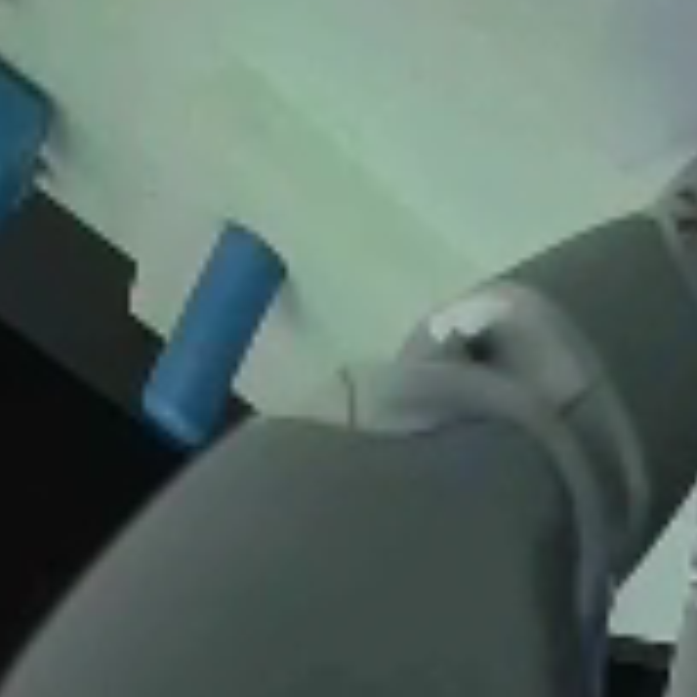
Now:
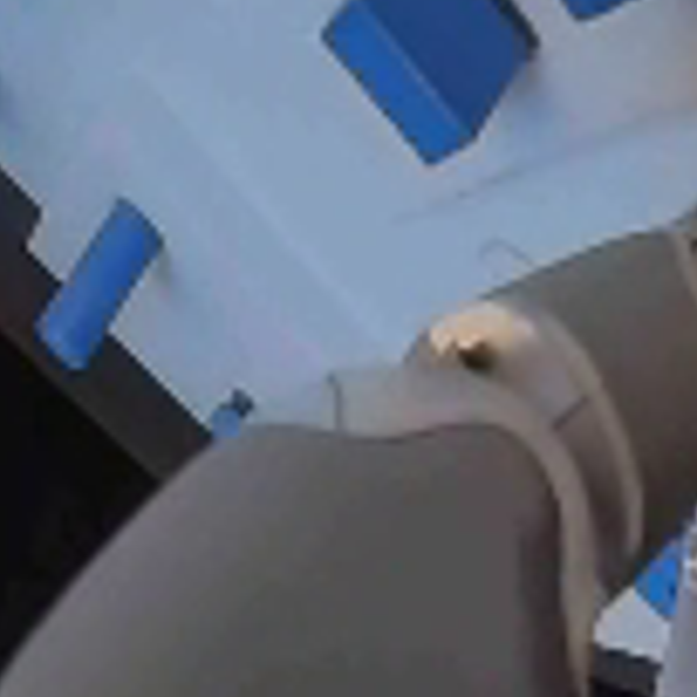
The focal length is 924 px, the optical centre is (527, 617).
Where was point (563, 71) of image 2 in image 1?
out of view
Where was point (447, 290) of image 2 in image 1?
hidden
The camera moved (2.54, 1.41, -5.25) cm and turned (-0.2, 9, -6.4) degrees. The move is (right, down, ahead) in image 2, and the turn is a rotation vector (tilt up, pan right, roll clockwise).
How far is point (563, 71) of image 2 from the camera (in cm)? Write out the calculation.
In image 1: out of view, so can't triangulate
Depth by eye ~ 11.7 cm
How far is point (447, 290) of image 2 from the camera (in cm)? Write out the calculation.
In image 1: hidden, so can't triangulate
Depth by eye ~ 19.6 cm
